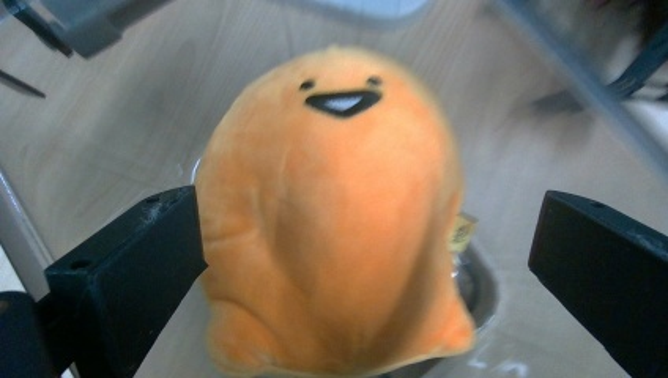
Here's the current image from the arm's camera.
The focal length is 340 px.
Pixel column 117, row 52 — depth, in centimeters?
24.3 centimeters
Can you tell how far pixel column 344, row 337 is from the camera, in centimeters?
11.8 centimeters
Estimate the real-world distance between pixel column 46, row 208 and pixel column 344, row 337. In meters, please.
0.221 meters
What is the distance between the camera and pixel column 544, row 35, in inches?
9.7 inches
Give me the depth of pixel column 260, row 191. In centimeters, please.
12.7 centimeters
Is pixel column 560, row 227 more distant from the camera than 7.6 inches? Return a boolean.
false
